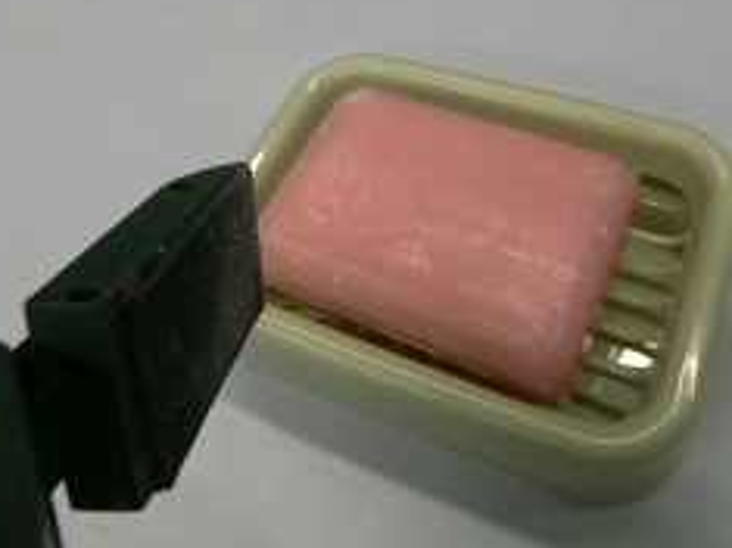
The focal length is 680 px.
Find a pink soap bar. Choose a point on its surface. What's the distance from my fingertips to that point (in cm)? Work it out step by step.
Where the fingertips would meet: pixel (522, 216), depth ≈ 11.2 cm
Pink soap bar: pixel (443, 219), depth ≈ 14.6 cm
Forward = object depth - fingertip depth = 14.6 - 11.2 = 3.4 cm
Right of the fingertips ≈ -1.4 cm
Down from the fingertips ≈ 0.3 cm
Total distance = √(forward² + right² + down²) = √(3.4² + (-1.4)² + 0.3²) = 3.7 cm
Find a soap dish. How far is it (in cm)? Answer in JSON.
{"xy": [596, 446], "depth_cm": 12.8}
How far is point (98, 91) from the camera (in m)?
0.244
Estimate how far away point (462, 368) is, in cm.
14.2
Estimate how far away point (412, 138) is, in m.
0.158
